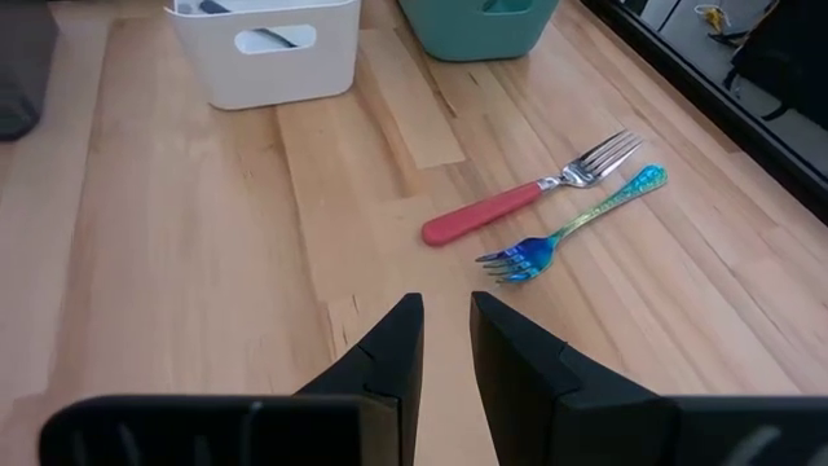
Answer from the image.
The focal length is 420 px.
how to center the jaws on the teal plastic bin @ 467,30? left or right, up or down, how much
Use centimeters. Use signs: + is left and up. [-4.0, +9.7]
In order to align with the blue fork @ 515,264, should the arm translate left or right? right
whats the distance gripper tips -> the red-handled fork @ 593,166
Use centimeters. 27.8
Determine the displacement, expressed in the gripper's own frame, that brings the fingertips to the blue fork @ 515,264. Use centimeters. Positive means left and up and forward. [-5.7, -5.8, +15.2]
